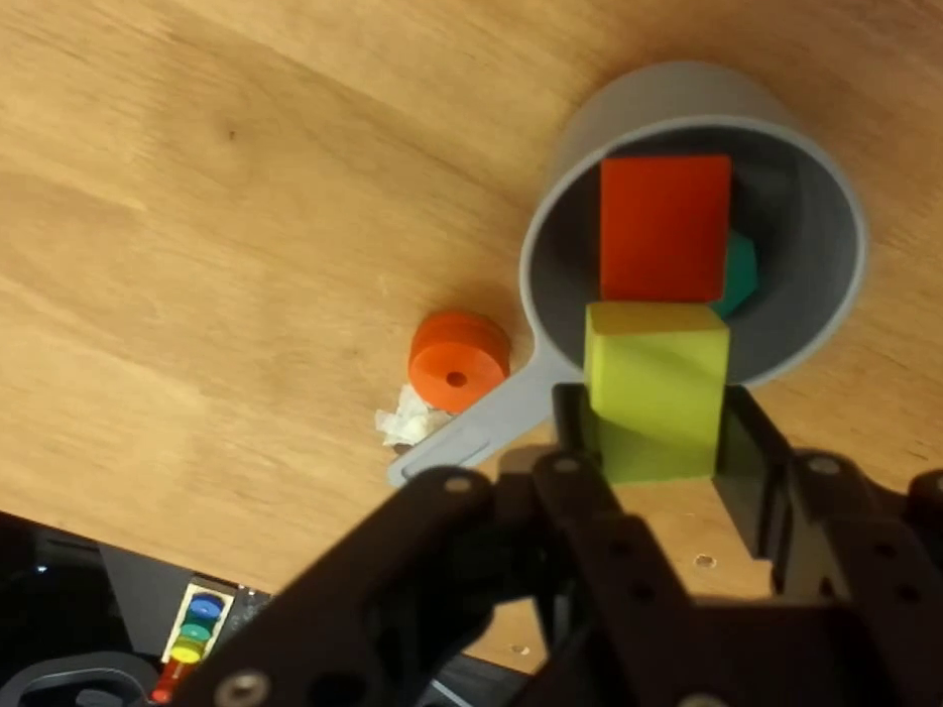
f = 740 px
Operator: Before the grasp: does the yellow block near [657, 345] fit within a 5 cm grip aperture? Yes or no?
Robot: Yes.
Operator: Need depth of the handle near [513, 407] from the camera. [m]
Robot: 0.22 m.
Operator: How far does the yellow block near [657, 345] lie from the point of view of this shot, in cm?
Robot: 15 cm.
